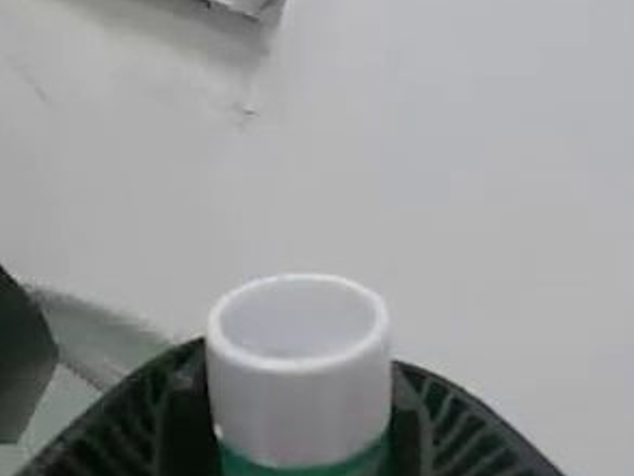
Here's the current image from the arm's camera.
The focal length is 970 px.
What distance separates the spot at pixel (630, 217) from the camera? Reply in plain English. Looks like 442 millimeters.
What distance separates the spot at pixel (578, 271) from the camera? Reply in plain English. Looks like 450 millimeters.
What distance separates the spot at pixel (141, 236) from the camera? Reply in plain English. Looks like 629 millimeters.
What distance separates the spot at pixel (169, 135) from the camera? Reply in plain English. Looks like 636 millimeters.
